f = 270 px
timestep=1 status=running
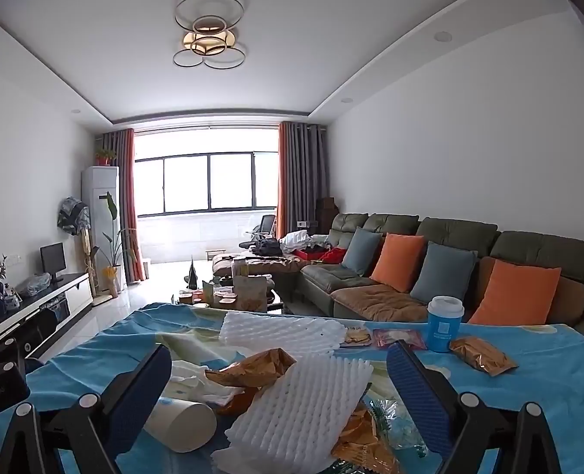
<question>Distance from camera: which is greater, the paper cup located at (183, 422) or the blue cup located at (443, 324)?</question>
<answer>the blue cup</answer>
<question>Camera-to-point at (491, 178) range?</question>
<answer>about 1.29 metres</answer>
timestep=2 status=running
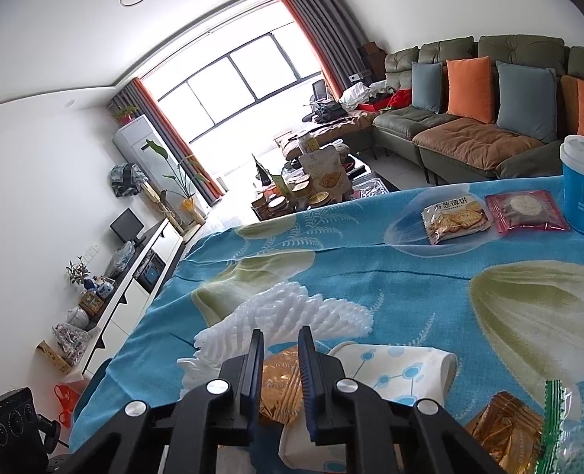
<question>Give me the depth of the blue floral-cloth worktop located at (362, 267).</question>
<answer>about 0.22 metres</answer>
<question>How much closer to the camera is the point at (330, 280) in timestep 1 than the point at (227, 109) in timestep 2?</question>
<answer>2.29 metres</answer>
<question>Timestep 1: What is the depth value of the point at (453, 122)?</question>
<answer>about 1.56 metres</answer>
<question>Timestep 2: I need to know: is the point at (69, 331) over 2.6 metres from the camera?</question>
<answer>no</answer>
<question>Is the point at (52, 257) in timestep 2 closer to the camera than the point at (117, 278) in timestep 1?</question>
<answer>yes</answer>
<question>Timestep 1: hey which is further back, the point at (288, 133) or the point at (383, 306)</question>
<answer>the point at (288, 133)</answer>
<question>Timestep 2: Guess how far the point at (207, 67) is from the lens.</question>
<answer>about 3.68 metres</answer>
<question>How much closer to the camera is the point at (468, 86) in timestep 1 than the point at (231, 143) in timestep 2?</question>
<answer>3.09 metres</answer>
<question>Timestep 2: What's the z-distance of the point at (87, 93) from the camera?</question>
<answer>about 2.06 metres</answer>
